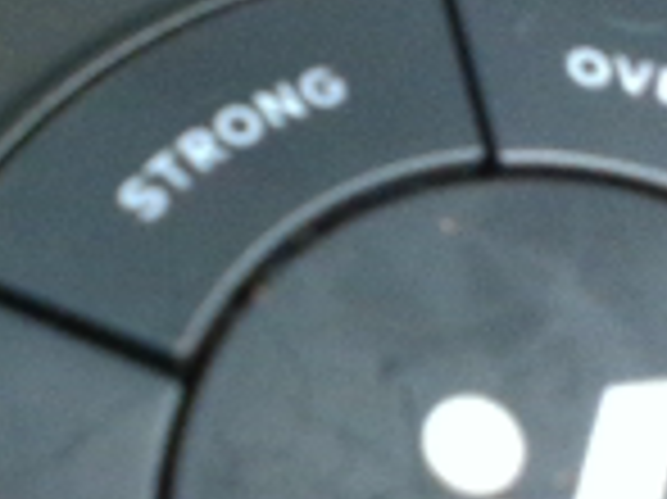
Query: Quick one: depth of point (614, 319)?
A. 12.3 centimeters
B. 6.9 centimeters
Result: B
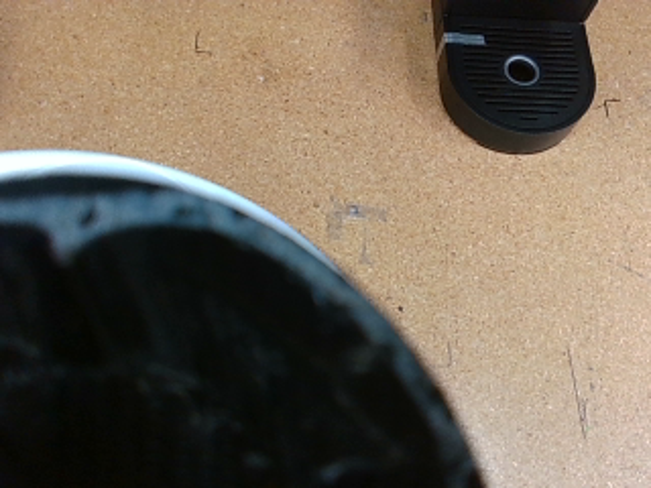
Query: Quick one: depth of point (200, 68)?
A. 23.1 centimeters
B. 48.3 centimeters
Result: B
